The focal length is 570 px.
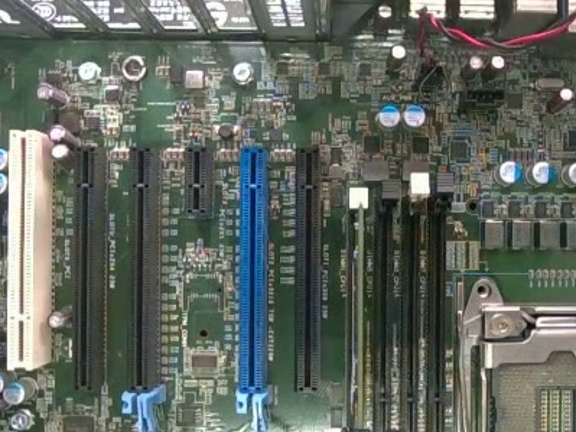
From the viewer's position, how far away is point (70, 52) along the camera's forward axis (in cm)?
23.1

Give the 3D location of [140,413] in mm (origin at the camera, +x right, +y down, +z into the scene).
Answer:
(-52, 71, 206)

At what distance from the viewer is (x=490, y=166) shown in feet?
0.706

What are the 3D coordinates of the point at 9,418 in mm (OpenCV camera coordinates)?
(-106, 78, 226)

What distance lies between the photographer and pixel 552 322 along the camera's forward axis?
0.673 feet

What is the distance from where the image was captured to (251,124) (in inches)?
8.81

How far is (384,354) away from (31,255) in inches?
5.29

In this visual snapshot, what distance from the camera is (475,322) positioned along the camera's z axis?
8.31 inches

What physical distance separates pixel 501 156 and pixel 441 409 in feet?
0.329

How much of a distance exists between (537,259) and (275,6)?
0.441 ft

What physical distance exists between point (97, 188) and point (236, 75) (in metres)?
0.067

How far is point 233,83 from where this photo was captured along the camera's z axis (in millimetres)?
225

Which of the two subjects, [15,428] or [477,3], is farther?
[15,428]

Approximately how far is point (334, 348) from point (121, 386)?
0.083m

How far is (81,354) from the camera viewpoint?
0.217 m

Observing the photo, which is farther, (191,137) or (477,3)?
(191,137)

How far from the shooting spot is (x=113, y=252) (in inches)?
8.86

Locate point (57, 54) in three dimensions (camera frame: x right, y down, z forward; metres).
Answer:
(-0.088, -0.062, 0.231)

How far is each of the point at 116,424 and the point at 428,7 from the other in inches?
7.68

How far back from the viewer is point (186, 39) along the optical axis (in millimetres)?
226
